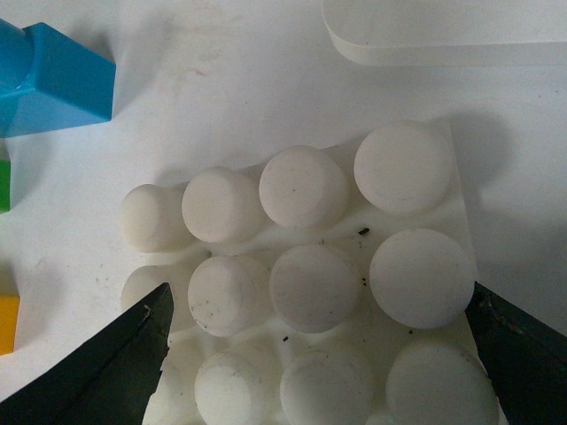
Up/down (gripper camera) from the tool axis to the yellow block: Down
the yellow block forward separation from the jaw tips along the tool axis: 7 cm
